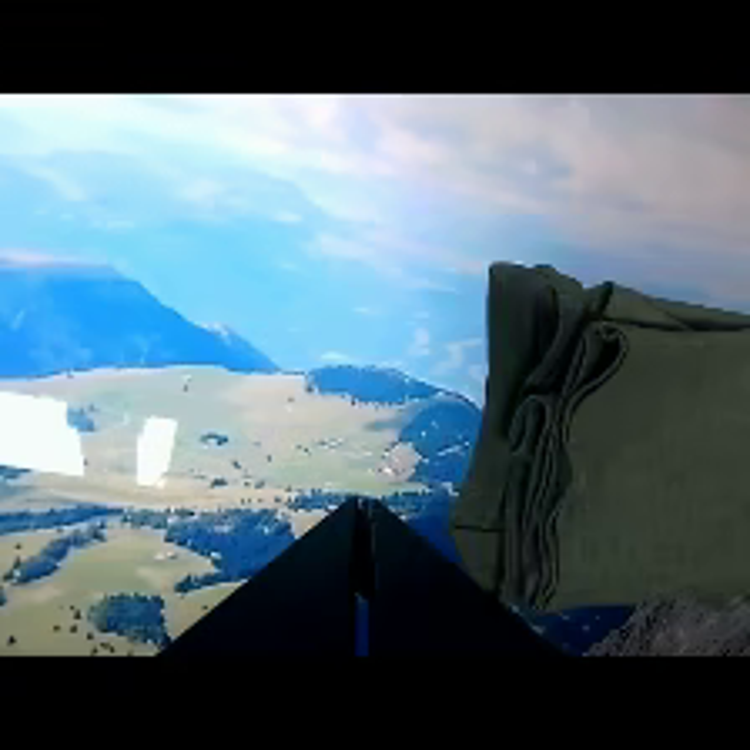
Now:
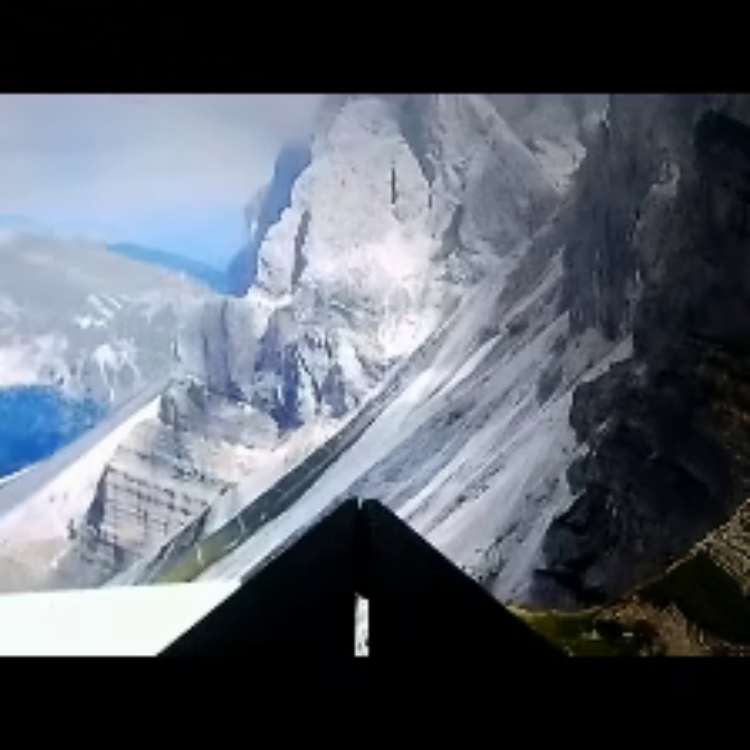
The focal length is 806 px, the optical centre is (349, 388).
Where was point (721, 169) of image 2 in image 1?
out of view
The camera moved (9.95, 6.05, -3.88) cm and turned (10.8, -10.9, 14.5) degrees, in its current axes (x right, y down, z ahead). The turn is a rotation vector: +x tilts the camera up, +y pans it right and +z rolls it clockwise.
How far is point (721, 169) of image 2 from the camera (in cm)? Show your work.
Same point in image 1: out of view, so can't triangulate
Estimated depth ≈ 50.3 cm
